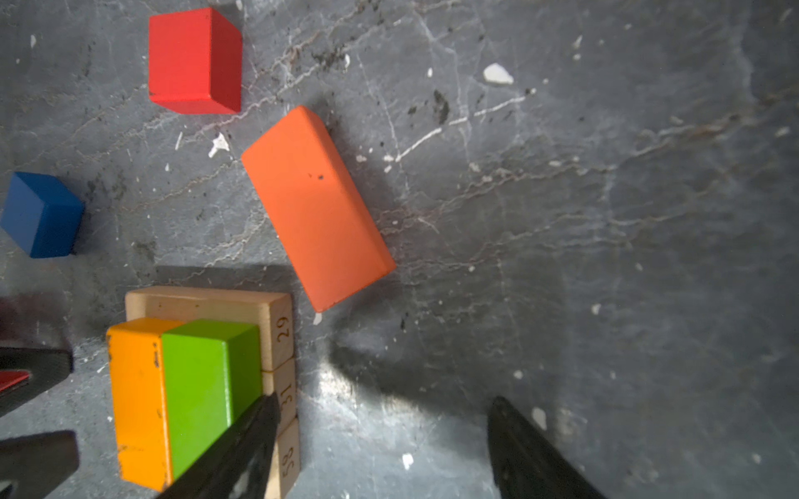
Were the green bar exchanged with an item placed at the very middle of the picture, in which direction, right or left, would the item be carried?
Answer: Left.
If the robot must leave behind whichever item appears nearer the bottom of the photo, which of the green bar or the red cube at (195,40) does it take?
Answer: The red cube.
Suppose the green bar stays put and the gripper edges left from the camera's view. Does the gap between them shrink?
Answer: Yes.
